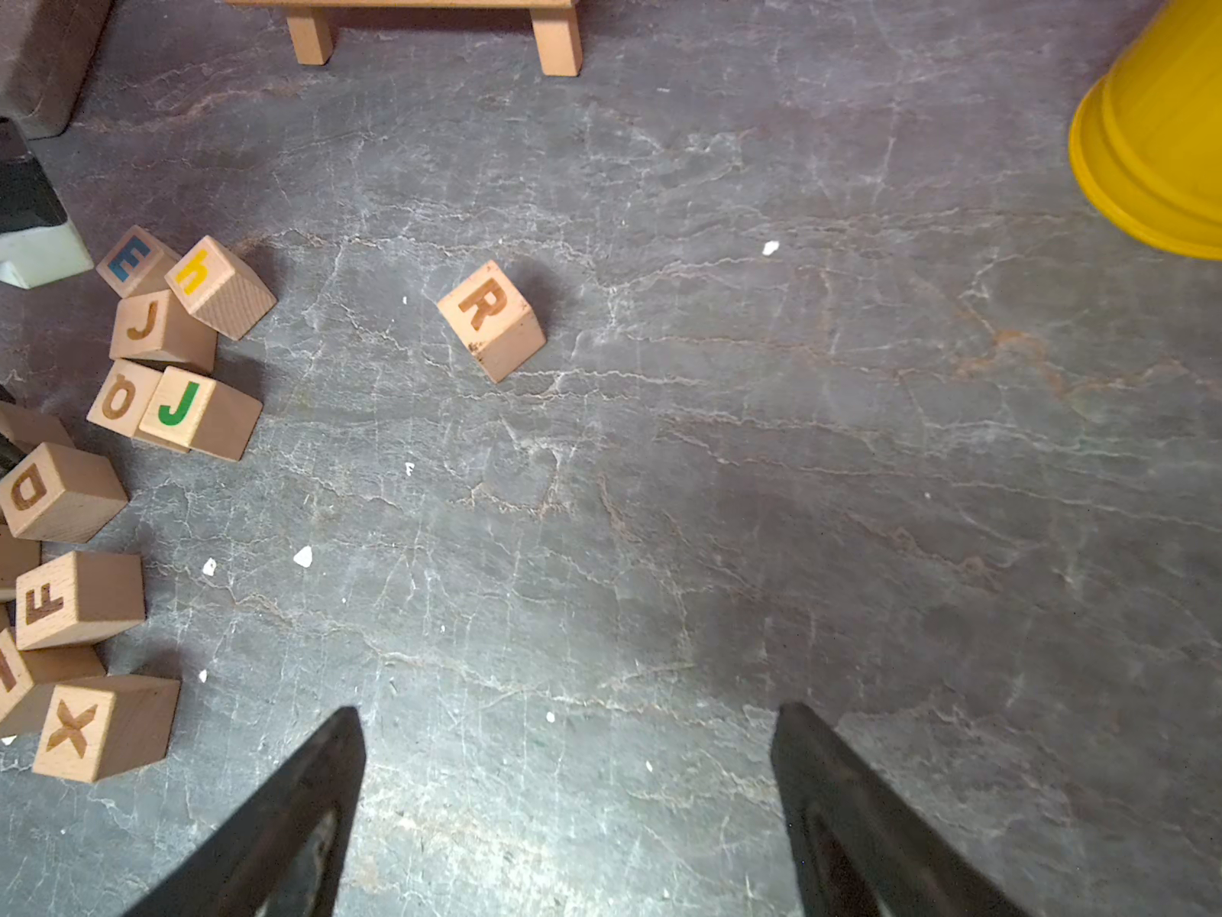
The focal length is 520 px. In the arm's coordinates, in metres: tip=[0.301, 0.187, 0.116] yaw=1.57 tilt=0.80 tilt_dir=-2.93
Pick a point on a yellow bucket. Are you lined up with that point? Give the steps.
Yellow bucket: at (1170, 147)
Going straight down, the gripper lands at: (624, 686)
Gap right in the picture ≈ 0.192 m
Gap up in the picture ≈ 0.164 m
Picture right, in the arm's axes = (cos(yaw), sin(yaw)) = (cos(1.57), sin(1.57)) = (0.001, 1.000)
Picture up, in the arm's axes = (-sin(yaw), cos(yaw)) = (-1.000, 0.001)
Move = gap right × picture right + gap up × picture up = 0.192 × (0.001, 1.000) + 0.164 × (-1.000, 0.001) = (-0.164, 0.192) m
New position = tip + move = (0.301, 0.187) + (-0.164, 0.192) = (0.137, 0.379) m
Length of the move = √((-0.164)² + 0.192²) = 0.253 m
Lined up (within 0.02 m)? 0.253 ≥ 0.02, so no
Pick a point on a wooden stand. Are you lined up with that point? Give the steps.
Wooden stand: at (315, 46)
Going straight down, the gripper lands at: (624, 686)
Gap right in the picture ≈ -0.167 m
Gap up in the picture ≈ 0.314 m
Picture right, in the arm's axes = (cos(yaw), sin(yaw)) = (cos(1.57), sin(1.57)) = (0.001, 1.000)
Picture up, in the arm's axes = (-sin(yaw), cos(yaw)) = (-1.000, 0.001)
Move = gap right × picture right + gap up × picture up = -0.167 × (0.001, 1.000) + 0.314 × (-1.000, 0.001) = (-0.314, -0.167) m
New position = tip + move = (0.301, 0.187) + (-0.314, -0.167) = (-0.013, 0.020) m
Length of the move = √((-0.314)² + (-0.167)²) = 0.356 m
Lined up (within 0.02 m)? 0.356 ≥ 0.02, so no
